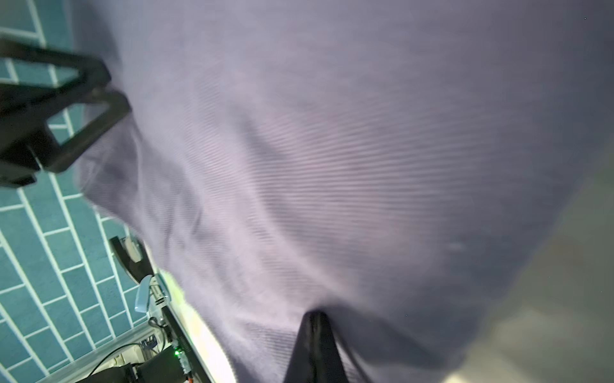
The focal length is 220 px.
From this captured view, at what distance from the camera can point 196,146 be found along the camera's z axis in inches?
3.89

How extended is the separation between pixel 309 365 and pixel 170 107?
120mm

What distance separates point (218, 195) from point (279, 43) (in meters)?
0.065

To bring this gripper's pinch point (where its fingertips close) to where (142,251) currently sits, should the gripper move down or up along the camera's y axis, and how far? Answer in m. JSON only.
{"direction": "down", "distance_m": 0.050}

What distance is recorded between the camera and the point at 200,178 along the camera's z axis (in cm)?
10.6

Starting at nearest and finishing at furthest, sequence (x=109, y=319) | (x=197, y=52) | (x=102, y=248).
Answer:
(x=197, y=52), (x=102, y=248), (x=109, y=319)

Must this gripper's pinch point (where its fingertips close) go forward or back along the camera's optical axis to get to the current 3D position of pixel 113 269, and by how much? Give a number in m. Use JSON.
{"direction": "forward", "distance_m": 0.438}

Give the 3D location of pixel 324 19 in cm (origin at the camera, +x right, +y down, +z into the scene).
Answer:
(0.3, -4.1, 5.2)

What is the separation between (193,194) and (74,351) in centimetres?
76.6

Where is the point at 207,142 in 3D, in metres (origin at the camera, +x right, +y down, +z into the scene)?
(-0.044, -0.023, 0.091)

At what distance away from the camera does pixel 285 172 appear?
70mm

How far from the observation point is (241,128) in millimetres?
75

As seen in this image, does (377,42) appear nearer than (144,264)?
Yes

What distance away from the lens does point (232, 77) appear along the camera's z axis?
72 millimetres

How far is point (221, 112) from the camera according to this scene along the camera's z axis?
8.0 centimetres

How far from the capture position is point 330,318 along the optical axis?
8.9 cm

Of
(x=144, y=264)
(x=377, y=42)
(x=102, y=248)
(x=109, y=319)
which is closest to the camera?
(x=377, y=42)

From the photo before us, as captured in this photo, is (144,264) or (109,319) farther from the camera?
(109,319)

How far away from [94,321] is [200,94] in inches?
29.89

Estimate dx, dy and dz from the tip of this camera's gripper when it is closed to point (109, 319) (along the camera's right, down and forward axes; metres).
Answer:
(-0.536, 0.248, 0.476)

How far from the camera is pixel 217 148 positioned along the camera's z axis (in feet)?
0.288

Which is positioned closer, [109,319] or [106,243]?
[106,243]

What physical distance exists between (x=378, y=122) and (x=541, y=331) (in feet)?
0.225

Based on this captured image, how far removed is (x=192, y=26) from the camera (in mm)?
78

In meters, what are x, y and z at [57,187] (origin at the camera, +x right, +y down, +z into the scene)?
(-0.480, -0.023, 0.408)

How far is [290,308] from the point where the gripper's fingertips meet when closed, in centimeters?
1.1
